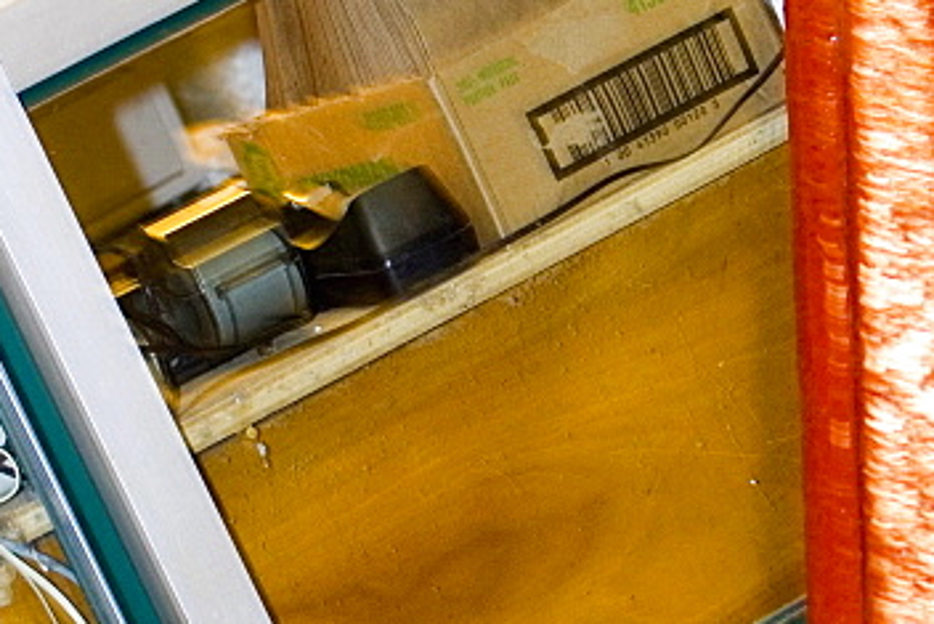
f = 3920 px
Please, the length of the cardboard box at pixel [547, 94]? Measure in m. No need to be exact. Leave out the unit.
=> 0.3
